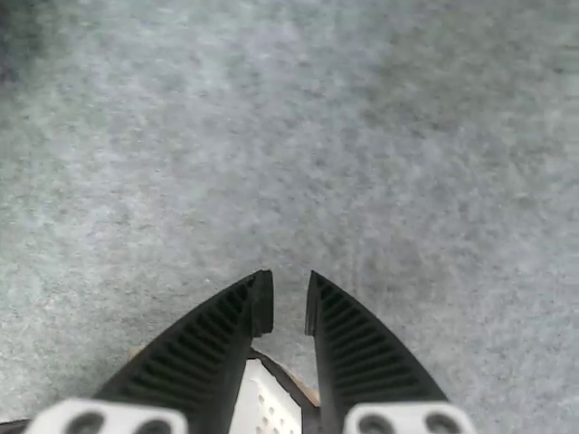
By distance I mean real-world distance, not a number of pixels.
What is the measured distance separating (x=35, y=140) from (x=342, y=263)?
162 mm

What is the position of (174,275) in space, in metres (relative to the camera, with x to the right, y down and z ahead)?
(-0.067, 0.031, 0.222)

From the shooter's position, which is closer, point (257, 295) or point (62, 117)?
point (257, 295)

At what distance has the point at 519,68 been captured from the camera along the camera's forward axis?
17.9 cm

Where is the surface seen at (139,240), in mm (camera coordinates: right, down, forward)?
(-83, 12, 214)

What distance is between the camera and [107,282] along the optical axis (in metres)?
0.22

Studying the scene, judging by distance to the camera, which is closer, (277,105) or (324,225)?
(277,105)

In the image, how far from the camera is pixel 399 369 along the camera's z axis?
0.291 ft

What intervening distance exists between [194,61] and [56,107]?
0.07 metres

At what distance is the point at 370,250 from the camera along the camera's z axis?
21.4cm

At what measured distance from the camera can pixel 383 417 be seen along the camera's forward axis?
0.07 meters

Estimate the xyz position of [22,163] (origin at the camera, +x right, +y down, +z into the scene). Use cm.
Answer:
(-13.4, -2.6, 19.9)

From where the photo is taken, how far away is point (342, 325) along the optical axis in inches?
4.17

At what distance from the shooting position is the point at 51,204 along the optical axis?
20.7cm

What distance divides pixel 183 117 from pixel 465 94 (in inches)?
5.06

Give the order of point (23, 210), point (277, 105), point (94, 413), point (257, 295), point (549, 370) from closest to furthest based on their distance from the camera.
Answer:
point (94, 413) → point (257, 295) → point (277, 105) → point (23, 210) → point (549, 370)

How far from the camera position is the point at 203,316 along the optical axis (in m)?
0.11

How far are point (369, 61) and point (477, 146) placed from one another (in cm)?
6.5

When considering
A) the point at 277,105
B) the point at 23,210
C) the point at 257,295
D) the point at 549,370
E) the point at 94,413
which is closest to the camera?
the point at 94,413

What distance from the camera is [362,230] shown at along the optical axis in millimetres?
209

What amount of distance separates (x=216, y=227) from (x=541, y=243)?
168 mm

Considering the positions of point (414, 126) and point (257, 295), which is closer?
point (257, 295)

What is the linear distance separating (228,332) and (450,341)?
0.567 feet
